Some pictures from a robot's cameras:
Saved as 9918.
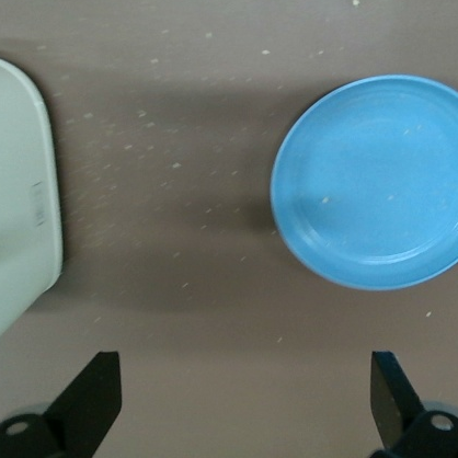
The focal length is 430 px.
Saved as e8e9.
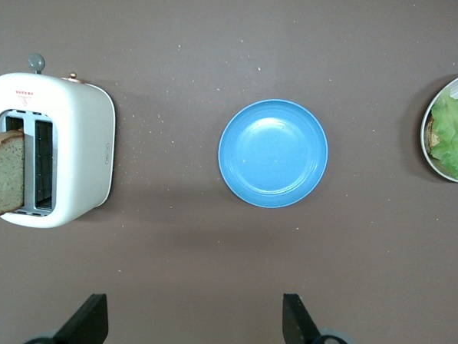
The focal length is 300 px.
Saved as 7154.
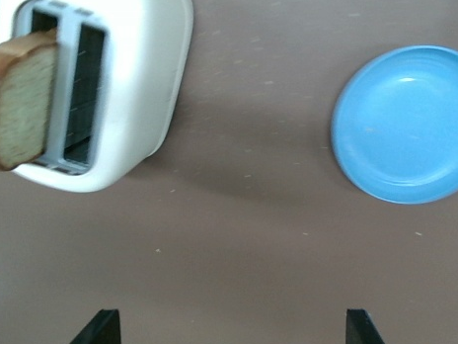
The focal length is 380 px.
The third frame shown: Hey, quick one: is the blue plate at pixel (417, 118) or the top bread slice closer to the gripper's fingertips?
the top bread slice

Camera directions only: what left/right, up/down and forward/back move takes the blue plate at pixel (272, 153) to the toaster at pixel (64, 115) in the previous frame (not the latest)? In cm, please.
31.5 cm left, 3.6 cm up, 15.1 cm back

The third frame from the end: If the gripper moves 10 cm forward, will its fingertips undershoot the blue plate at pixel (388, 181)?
yes

